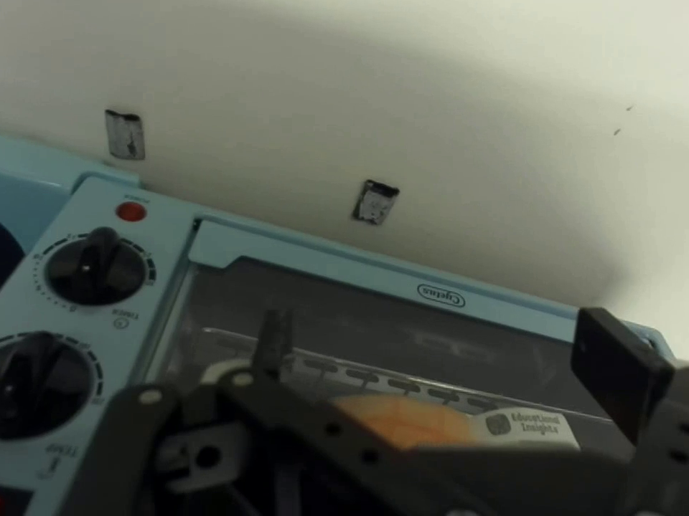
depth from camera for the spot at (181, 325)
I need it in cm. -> The range from the camera to the spot at (181, 325) is 21.7 cm.
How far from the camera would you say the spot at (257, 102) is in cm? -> The spot at (257, 102) has a depth from the camera of 25.4 cm.
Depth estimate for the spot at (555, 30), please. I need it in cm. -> From the viewpoint of this photo, the spot at (555, 30) is 22.8 cm away.
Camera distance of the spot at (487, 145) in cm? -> Looking through the camera, the spot at (487, 145) is about 26.6 cm away.
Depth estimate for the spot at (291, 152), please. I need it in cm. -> From the viewpoint of this photo, the spot at (291, 152) is 27.3 cm away.
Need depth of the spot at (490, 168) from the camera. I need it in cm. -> The distance between the camera and the spot at (490, 168) comes out to 27.5 cm.
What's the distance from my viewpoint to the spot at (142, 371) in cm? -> The distance between the lens and the spot at (142, 371) is 19.4 cm.
